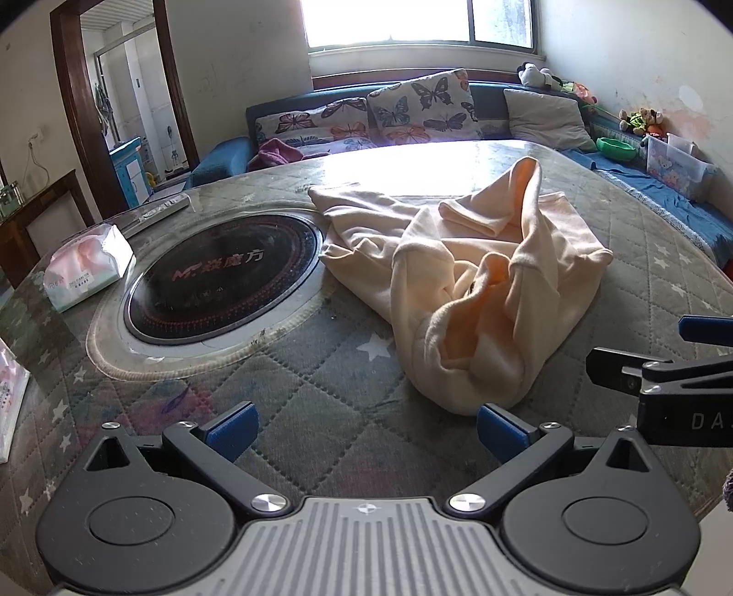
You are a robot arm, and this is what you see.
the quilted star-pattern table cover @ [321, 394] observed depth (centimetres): 20.3
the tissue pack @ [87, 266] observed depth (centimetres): 30.8
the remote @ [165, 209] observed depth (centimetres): 47.2
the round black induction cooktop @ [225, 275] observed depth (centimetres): 32.2
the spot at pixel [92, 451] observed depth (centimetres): 6.5
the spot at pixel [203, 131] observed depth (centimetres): 161.6
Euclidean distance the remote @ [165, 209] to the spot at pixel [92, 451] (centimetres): 53.5
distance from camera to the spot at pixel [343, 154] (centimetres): 58.3
